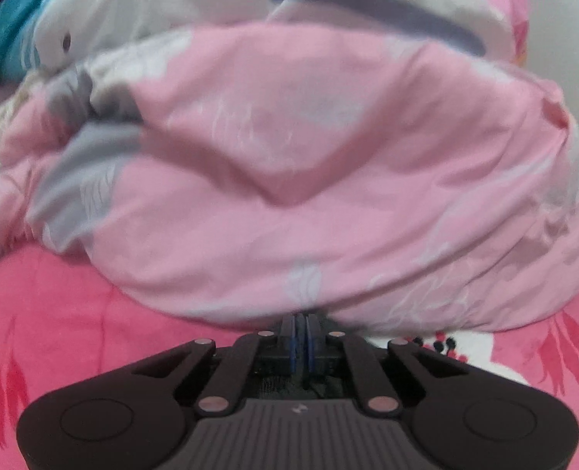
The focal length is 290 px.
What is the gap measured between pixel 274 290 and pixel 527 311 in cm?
22.4

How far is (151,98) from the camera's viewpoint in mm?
177

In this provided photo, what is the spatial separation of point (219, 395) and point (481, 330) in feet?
0.71

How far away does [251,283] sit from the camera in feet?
0.59

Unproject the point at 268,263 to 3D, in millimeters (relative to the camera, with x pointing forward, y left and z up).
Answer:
(182, 13, -18)

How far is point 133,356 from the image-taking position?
17.0cm

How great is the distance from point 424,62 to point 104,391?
9.87 inches

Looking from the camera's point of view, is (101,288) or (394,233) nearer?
(394,233)

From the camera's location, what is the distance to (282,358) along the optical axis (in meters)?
0.09

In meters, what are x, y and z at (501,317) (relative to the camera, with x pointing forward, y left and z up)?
(0.185, -0.175, -0.065)

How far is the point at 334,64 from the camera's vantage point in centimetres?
17.9

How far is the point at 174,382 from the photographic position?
64 millimetres

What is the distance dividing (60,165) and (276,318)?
0.758 ft

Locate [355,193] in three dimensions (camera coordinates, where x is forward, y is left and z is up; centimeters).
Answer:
(20.1, -4.7, 3.0)

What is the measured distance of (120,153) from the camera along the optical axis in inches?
7.73

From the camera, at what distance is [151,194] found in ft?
0.64

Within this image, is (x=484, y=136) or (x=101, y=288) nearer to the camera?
(x=484, y=136)

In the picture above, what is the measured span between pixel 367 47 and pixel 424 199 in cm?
11.9

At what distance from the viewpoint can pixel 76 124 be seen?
20.1 cm

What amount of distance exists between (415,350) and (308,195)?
0.14m
